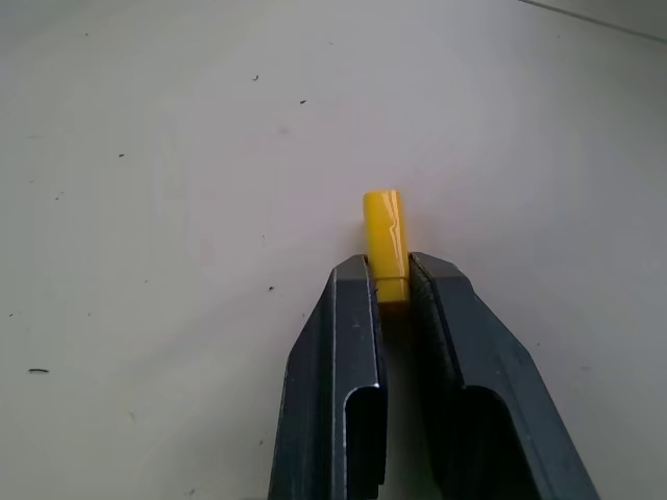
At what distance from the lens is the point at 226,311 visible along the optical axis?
113 mm

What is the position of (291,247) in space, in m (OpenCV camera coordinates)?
(-0.011, -0.001, 0.123)

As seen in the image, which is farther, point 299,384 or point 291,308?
point 291,308

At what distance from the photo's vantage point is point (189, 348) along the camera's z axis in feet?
0.357

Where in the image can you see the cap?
(386, 242)

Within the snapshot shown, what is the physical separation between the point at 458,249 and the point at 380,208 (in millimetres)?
27

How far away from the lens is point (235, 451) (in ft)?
0.303

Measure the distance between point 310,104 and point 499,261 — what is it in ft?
0.305

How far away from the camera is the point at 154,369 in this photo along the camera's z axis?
0.350 ft

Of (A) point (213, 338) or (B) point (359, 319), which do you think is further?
(A) point (213, 338)

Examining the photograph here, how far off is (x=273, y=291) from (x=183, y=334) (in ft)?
0.088

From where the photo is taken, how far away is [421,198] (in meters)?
0.126

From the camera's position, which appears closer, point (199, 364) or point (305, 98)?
point (199, 364)

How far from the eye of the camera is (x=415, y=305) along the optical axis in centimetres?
8.6

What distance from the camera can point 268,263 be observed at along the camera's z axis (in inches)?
4.76

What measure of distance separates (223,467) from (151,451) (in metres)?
0.018

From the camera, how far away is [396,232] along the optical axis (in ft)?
0.320

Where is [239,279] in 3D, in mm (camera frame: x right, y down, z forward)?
(-26, 9, 119)
